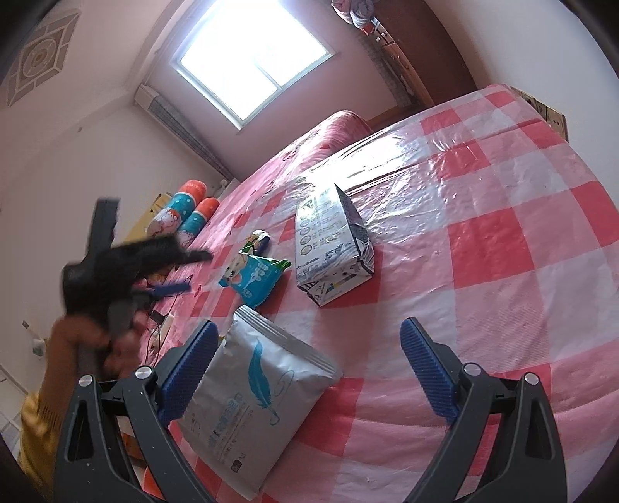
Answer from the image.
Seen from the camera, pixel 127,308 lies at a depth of 17 centimetres.
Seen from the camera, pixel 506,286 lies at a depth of 10 centimetres.
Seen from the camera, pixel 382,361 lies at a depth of 13 centimetres.
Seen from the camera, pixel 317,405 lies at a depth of 14 centimetres.
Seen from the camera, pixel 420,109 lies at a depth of 166 centimetres.
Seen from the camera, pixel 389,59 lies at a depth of 142 centimetres.
